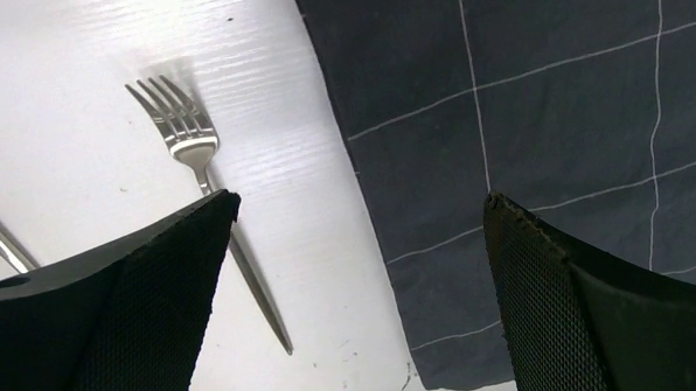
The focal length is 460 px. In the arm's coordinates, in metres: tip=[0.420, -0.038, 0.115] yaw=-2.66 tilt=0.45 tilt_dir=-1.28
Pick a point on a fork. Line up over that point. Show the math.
Fork: pixel (185, 127)
Going straight down, the gripper lands at: (346, 101)
Offset right in the picture ≈ -0.085 m
Offset up in the picture ≈ -0.015 m
Picture right, in the arm's axes = (cos(yaw), sin(yaw)) = (cos(-2.66), sin(-2.66)) = (-0.886, -0.463)
Picture up, in the arm's axes = (-sin(yaw), cos(yaw)) = (0.463, -0.886)
Move = offset right × picture right + offset up × picture up = -0.085 × (-0.886, -0.463) + (-0.015) × (0.463, -0.886) = (0.068, 0.053) m
Target = tip + move = (0.420, -0.038) + (0.068, 0.053) = (0.488, 0.015) m
Length of the move = √(0.068² + 0.053²) = 0.086 m
Lined up already (within 0.02 m)? 0.086 ≥ 0.02, so no
